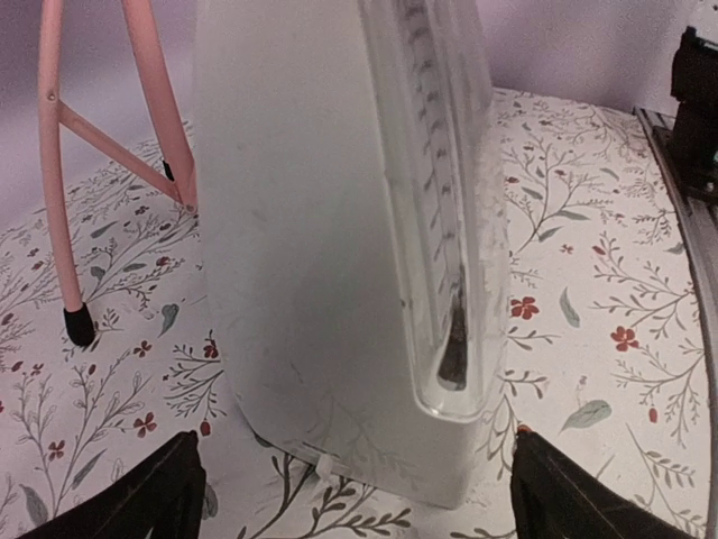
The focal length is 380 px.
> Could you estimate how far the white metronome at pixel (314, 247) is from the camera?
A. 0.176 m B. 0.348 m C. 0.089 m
C
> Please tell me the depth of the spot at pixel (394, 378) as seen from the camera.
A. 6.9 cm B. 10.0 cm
B
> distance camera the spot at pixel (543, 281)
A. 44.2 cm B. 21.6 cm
B
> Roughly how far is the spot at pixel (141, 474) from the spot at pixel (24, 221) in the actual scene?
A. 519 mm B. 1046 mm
A
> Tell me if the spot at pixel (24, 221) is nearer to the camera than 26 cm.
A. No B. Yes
A
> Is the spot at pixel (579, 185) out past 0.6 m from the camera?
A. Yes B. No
B
